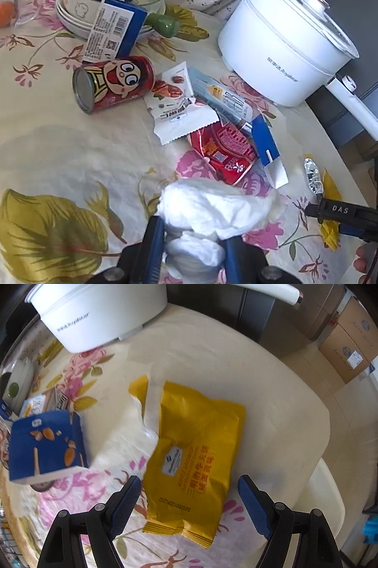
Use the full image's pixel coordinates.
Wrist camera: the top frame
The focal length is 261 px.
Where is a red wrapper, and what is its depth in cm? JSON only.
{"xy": [224, 146], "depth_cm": 30.1}
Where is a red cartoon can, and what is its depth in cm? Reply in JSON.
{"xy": [114, 83], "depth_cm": 25.6}
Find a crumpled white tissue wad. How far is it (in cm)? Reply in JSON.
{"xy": [212, 209], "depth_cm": 11.4}
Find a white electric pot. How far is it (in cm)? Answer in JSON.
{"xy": [287, 49], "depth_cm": 35.5}
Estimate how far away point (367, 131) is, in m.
0.487
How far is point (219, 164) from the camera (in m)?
0.285
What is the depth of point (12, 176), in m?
0.200
